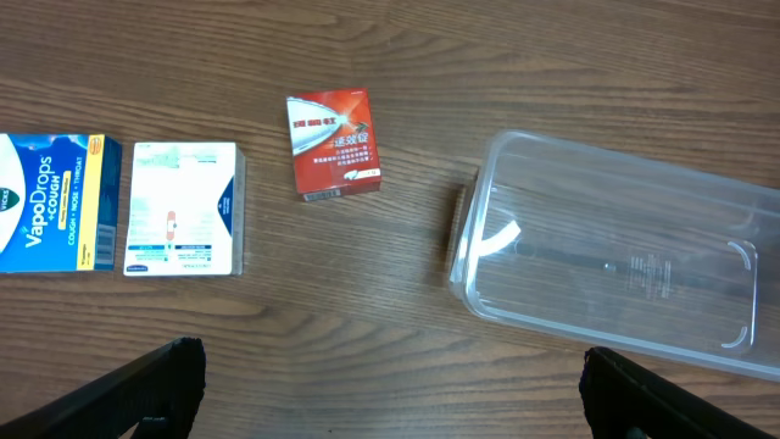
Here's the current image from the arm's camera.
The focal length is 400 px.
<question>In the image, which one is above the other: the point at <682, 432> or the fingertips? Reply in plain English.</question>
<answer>In the image, the fingertips are above the point at <682, 432>.</answer>
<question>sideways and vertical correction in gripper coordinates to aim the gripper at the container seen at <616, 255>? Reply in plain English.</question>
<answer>It's 0.212m to the right and 0.121m down.</answer>
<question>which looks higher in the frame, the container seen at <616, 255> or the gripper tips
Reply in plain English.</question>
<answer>In the frame, the container seen at <616, 255> appears higher than the gripper tips.</answer>
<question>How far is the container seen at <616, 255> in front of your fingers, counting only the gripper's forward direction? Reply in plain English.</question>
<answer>Close to 0.250m.</answer>
